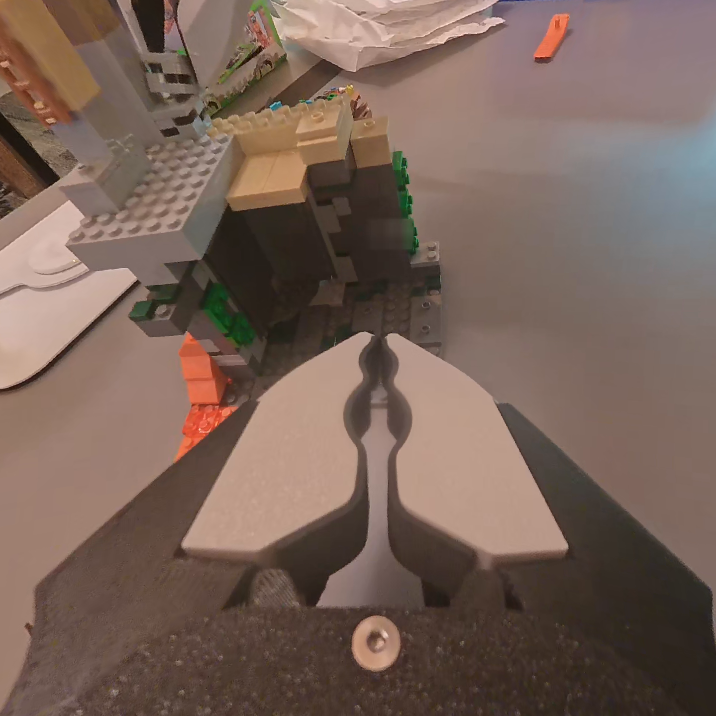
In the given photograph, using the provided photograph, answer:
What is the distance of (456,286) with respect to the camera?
22.7cm

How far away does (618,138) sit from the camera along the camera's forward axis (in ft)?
0.889

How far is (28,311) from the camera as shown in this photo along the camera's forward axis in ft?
0.994

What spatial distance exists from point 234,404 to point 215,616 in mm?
161

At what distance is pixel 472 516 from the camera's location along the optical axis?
0.067 meters

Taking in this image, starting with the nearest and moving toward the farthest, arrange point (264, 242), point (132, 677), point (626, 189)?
point (132, 677) < point (264, 242) < point (626, 189)

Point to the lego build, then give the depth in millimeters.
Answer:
(299, 220), 202 millimeters

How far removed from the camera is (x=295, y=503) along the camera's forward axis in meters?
0.071

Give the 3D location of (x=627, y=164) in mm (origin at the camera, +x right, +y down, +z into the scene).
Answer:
(177, -126, 253)

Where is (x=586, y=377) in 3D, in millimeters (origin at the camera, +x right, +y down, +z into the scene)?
(105, 9, 176)

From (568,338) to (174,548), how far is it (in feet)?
0.613

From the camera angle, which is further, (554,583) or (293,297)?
(293,297)

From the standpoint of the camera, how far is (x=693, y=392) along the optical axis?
0.160 m

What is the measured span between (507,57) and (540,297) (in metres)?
0.311

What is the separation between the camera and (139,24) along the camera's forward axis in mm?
165

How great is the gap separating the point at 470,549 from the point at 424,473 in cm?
1.7

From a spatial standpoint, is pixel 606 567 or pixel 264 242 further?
pixel 264 242

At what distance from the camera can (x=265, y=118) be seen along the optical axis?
0.176 meters
